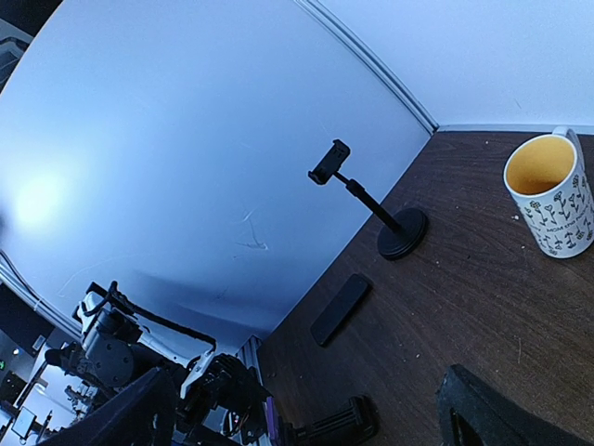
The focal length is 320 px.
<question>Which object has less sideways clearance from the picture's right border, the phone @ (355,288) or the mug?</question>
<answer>the mug</answer>
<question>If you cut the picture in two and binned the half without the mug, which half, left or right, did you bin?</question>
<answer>left</answer>
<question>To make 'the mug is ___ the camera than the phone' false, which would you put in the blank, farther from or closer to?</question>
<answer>farther from</answer>
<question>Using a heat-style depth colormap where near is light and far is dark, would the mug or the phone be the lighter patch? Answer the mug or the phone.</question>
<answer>the mug</answer>
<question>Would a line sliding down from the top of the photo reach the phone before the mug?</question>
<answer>no</answer>
